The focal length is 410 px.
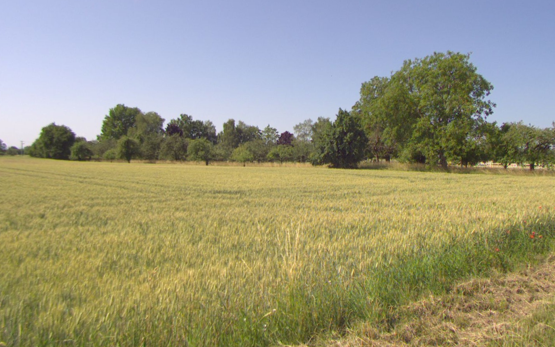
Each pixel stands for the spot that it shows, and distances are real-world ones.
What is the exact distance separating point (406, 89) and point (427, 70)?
156 inches

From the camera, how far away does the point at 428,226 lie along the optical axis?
281 inches

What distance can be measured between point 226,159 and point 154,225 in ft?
226

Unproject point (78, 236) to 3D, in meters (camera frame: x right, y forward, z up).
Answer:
(-3.37, 7.08, -1.02)

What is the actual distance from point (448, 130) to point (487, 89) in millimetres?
7219

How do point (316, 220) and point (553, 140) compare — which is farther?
point (553, 140)

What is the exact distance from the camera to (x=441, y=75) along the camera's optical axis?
53.7 meters

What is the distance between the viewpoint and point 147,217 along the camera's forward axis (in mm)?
8888

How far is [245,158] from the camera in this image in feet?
221

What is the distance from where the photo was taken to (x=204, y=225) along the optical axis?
27.0 ft

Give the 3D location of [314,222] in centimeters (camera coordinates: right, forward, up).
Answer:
(66, 742, -85)

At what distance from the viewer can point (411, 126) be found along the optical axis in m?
54.5

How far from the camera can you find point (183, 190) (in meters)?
18.2

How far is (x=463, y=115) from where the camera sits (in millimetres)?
49744

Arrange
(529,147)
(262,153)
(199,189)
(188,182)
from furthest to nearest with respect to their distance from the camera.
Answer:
(262,153) > (529,147) > (188,182) > (199,189)

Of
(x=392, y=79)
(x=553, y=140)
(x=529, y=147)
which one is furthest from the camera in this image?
(x=392, y=79)

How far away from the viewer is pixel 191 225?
331 inches

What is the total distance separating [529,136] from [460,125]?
23.1 feet

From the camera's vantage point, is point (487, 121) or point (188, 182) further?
point (487, 121)

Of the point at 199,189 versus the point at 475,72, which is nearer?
the point at 199,189

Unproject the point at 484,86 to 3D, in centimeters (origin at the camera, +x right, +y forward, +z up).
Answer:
(2515, 4960, 1015)

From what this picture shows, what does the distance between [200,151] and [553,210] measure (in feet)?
225

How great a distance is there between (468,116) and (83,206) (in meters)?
47.7
